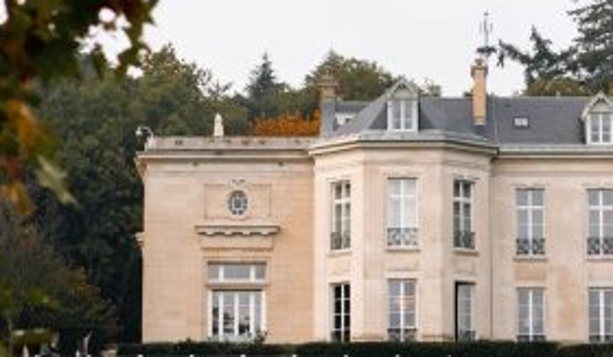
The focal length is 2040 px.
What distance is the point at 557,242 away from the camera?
54.9 meters

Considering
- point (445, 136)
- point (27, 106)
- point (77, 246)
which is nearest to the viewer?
point (27, 106)

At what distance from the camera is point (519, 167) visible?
5514 cm

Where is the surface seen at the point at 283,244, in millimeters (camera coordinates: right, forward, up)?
(-608, 54950, -1755)

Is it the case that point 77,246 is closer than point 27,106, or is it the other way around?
point 27,106

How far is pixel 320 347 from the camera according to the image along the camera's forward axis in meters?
49.8

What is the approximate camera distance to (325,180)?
5403 cm

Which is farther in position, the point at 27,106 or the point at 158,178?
the point at 158,178

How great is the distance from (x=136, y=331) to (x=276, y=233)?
12.8 meters

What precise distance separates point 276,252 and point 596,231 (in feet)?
28.4

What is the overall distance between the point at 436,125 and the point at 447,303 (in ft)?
15.7

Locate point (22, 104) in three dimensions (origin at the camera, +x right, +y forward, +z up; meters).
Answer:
(-0.64, 4.70, 0.17)

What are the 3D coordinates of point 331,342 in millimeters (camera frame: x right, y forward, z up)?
(625, 50287, -4018)

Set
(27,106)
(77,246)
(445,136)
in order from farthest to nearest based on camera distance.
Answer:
(77,246) → (445,136) → (27,106)

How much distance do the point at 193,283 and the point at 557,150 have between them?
1037cm

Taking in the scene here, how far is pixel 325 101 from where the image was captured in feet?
185

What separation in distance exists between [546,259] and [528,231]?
2.96 ft

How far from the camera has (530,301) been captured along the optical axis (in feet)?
180

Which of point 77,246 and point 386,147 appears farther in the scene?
point 77,246

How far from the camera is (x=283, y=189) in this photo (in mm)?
54880

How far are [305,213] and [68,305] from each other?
7455 millimetres

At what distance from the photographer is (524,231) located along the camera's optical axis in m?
55.0

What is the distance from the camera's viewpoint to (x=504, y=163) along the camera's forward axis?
5504cm
